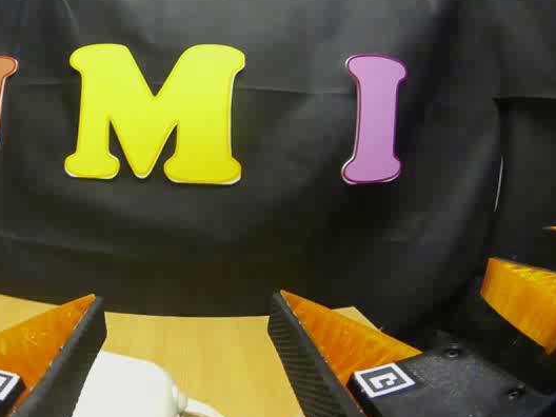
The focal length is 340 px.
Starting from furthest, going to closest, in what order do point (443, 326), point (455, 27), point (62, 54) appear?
point (443, 326), point (455, 27), point (62, 54)

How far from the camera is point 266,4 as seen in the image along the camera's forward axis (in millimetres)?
547

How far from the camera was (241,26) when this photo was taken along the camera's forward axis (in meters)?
0.54

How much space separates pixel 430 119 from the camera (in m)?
0.68

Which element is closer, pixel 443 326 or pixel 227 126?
pixel 227 126

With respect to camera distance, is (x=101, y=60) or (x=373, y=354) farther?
(x=101, y=60)

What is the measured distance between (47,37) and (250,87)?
0.42 m

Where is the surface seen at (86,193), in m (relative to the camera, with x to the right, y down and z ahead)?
(-0.338, -0.022, 0.526)

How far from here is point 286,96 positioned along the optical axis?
1.929 feet

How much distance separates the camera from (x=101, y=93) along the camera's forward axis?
49.7cm

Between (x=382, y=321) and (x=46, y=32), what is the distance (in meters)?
1.06

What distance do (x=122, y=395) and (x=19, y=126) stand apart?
1.811 ft

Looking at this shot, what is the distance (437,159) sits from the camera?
69.7 centimetres

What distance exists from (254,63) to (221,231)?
35.7 cm

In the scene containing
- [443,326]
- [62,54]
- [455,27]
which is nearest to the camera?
[62,54]

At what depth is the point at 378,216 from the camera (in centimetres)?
69.7

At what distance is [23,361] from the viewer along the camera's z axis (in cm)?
6.9

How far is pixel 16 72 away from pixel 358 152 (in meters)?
0.71

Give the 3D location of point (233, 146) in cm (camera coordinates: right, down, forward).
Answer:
(-7.8, -12.4, 58.0)

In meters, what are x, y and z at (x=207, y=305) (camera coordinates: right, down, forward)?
(-0.132, 0.230, 0.650)

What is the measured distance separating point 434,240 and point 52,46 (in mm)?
948

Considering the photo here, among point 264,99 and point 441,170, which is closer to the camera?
point 264,99

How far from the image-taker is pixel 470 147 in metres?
0.69
